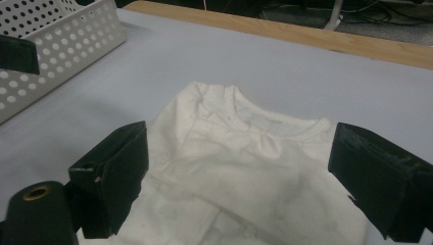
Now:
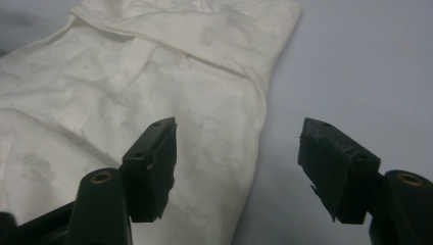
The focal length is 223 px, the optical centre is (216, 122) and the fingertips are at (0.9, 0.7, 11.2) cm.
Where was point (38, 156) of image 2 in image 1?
out of view
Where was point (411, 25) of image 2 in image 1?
out of view
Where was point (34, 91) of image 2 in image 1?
out of view
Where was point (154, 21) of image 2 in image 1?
[218, 180]
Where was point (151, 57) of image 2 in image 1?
[214, 224]
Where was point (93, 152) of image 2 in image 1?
out of view
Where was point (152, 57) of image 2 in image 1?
[215, 224]
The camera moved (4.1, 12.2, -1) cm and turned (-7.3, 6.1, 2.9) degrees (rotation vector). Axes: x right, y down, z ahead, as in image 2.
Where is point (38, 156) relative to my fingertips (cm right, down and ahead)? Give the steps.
Match in image 1: out of view, so can't triangulate
Depth by eye: about 13.0 cm
Right of the camera = (x - centre x) * depth / focal length = (38 - 216) * 13.0 / 223 = -10.4 cm
Down from the camera = (y - centre y) * depth / focal length = (156 - 122) * 13.0 / 223 = 2.0 cm
From the fingertips = (right, down, depth) - fingertips = (-10.4, 2.0, 13.0) - (0.9, 0.7, 11.2) = (-11.3, 1.3, 1.8) cm
Would the fingertips close on that exact spot? no
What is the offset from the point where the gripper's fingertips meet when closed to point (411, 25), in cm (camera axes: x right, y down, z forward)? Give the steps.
Match in image 1: out of view, so can't triangulate
Depth by eye: about 22.4 cm
Right of the camera: about 19.7 cm
Down from the camera: about -9.9 cm
From the fingertips = (right, down, depth) - fingertips = (19.7, -9.9, 22.4) - (0.9, 0.7, 11.2) = (18.8, -10.6, 11.2) cm
Would the fingertips close on that exact spot? no
